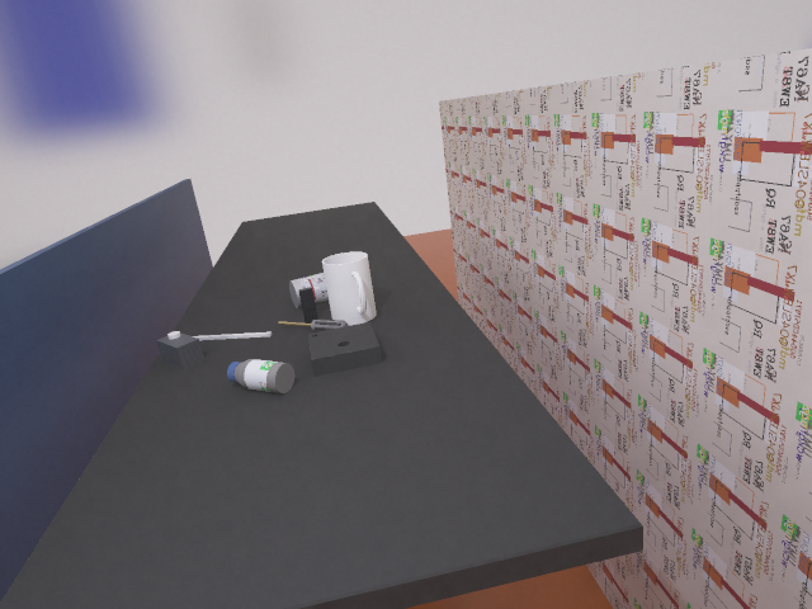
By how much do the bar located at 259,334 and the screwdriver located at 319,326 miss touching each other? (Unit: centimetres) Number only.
3
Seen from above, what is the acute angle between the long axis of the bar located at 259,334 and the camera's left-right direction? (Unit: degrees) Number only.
9
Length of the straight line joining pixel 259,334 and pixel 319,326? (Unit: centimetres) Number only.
11
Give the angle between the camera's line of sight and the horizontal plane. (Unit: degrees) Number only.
20
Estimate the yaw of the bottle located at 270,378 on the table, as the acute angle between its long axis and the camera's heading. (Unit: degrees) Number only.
62
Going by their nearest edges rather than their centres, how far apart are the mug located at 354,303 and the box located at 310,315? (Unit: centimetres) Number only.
3
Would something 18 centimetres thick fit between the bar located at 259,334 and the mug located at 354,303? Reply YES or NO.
NO
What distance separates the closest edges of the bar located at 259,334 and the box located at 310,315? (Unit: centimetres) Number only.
7
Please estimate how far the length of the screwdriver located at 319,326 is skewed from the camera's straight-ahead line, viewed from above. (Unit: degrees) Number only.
62
